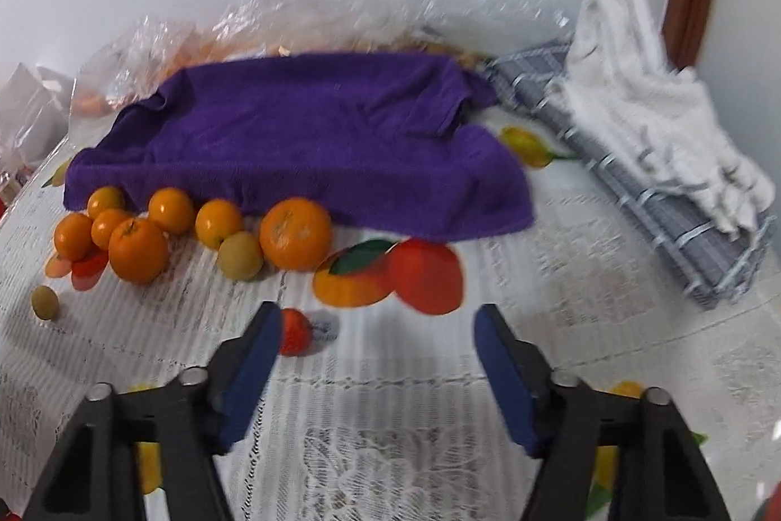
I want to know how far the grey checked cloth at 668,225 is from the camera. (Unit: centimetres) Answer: That's 17.1 cm.
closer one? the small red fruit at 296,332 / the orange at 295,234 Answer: The small red fruit is in front.
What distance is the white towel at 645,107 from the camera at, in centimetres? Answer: It's 20.6 cm away.
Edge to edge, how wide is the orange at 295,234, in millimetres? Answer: 41 mm wide.
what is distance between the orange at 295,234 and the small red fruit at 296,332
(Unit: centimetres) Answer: Straight line: 5.1 cm.
